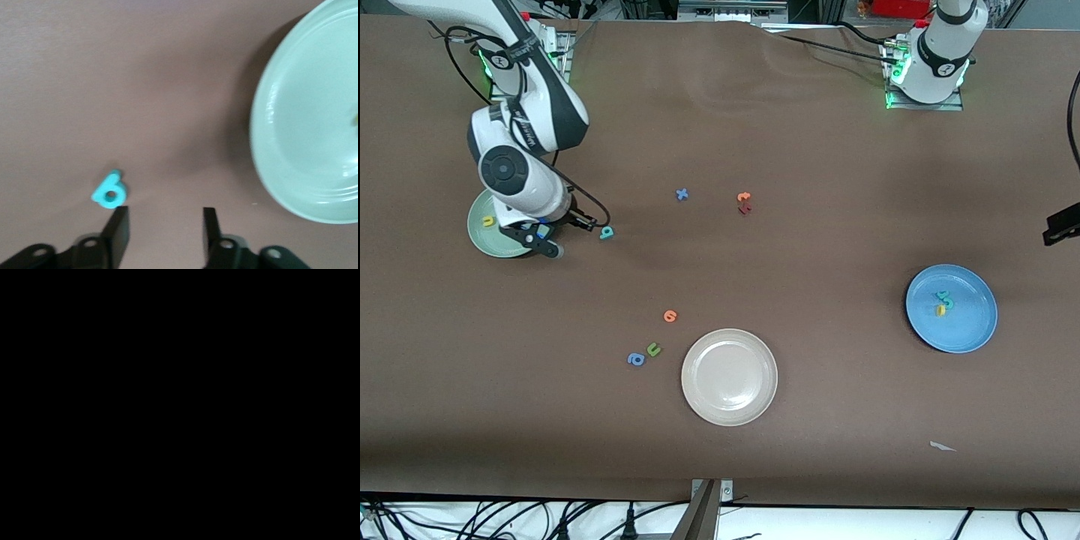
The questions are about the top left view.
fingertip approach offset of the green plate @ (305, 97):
6.3 centimeters
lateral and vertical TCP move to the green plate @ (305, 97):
11.2 centimeters right, 7.6 centimeters up
